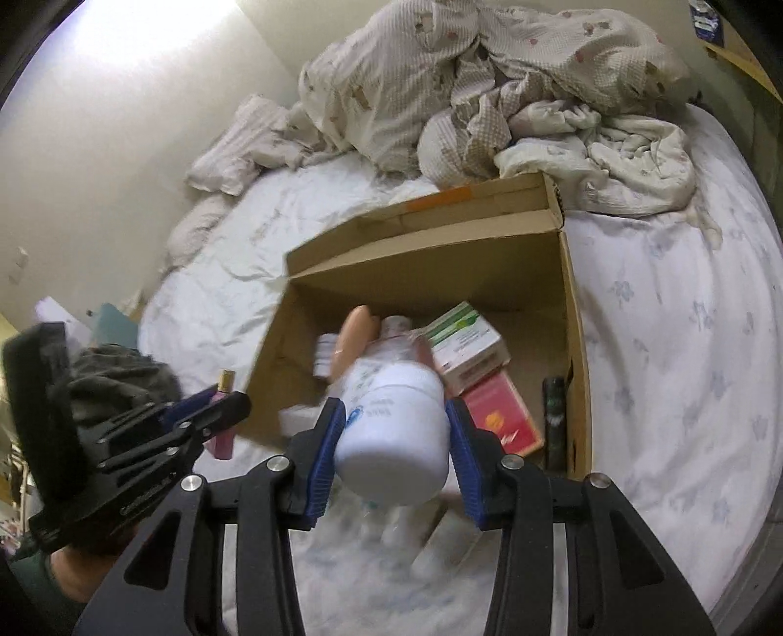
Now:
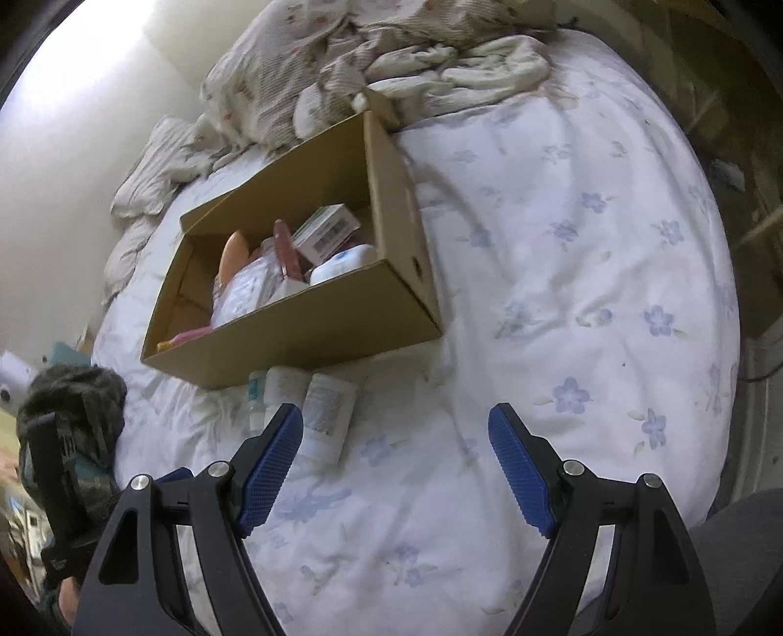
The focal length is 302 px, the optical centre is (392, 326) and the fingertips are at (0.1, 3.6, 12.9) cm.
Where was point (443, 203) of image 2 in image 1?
[596, 344]
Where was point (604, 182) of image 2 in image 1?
[730, 362]
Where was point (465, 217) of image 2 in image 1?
[614, 371]
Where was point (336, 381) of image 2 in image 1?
[472, 527]
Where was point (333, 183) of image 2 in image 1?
[489, 285]
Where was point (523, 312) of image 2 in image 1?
[637, 490]
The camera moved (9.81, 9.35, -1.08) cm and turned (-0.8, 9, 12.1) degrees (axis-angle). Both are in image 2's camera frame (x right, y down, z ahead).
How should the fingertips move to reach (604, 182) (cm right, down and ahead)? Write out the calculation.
Same point in image 1: (730, 362)
Lens distortion: too large to triangulate
Estimated depth: about 19.2 cm
Right of the camera: about 18.3 cm
Down from the camera: about -12.5 cm
Offset = (right, down, depth) - fingertips = (18.3, -12.5, 19.2) - (0.1, 3.6, 12.9) = (18.2, -16.1, 6.3) cm
Would the fingertips close on that exact spot? no
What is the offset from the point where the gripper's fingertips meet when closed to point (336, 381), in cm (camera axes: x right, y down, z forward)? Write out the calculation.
Same point in image 1: (472, 527)
Lens distortion: too large to triangulate
Estimated depth: about 20.2 cm
Right of the camera = (x - centre x) * depth / focal length = (336 - 392) * 20.2 / 302 = -3.7 cm
Down from the camera = (y - centre y) * depth / focal length = (381 - 326) * 20.2 / 302 = 3.7 cm
Offset = (right, down, depth) - fingertips = (-3.7, 3.7, 20.2) - (0.1, 3.6, 12.9) = (-3.8, 0.1, 7.3) cm
Would the fingertips close on that exact spot? no
